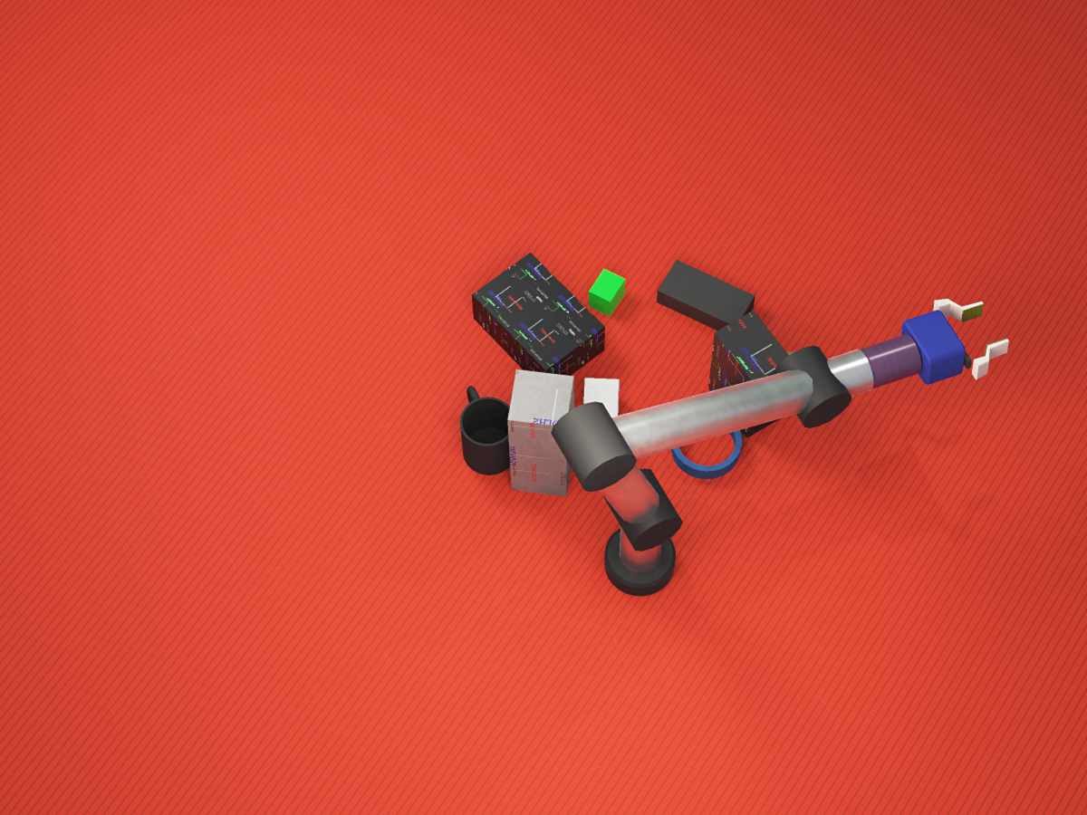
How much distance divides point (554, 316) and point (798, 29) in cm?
63.1

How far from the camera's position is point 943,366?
2.743 m

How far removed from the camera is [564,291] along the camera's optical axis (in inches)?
117.64

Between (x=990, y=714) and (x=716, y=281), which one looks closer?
(x=990, y=714)

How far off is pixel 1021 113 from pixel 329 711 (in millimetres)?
1298

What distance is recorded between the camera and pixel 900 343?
9.007 ft

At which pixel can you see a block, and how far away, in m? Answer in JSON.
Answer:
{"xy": [606, 292], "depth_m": 3.014}

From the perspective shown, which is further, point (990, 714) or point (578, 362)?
point (578, 362)

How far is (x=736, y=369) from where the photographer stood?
2852 mm

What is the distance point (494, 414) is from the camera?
2927 mm

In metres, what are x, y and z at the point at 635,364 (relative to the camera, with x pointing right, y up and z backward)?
(0.123, 0.058, -3.009)

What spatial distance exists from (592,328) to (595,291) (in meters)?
0.075

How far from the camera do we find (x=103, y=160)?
317.2cm

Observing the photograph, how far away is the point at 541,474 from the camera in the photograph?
2.869 m

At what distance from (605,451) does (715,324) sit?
0.599 m

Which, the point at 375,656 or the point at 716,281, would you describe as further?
the point at 716,281

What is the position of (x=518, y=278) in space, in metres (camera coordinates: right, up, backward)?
(-0.033, 0.172, -2.998)

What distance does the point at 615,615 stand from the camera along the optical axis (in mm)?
2839
